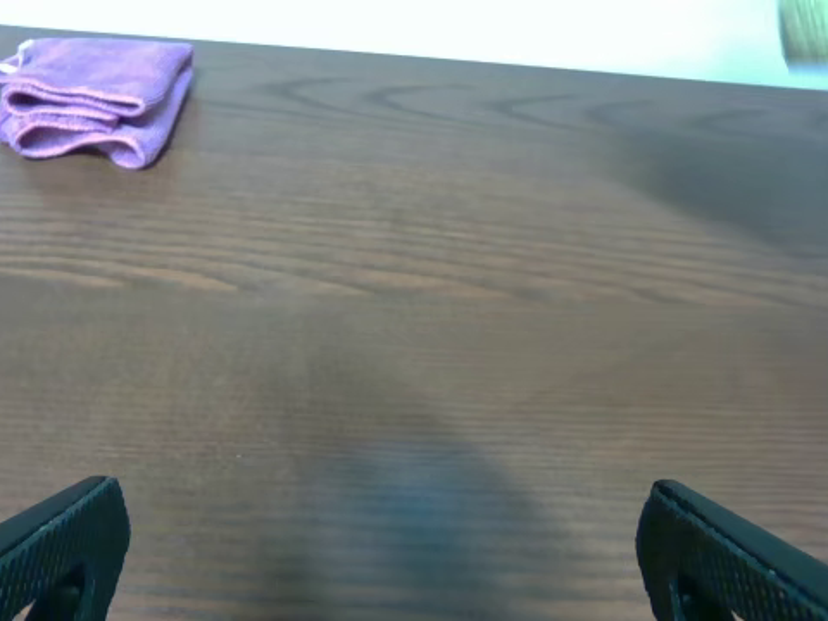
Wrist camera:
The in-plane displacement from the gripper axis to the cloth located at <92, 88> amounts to 0.190 m to the left and 0.043 m up.
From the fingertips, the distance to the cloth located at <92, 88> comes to 0.377 m.
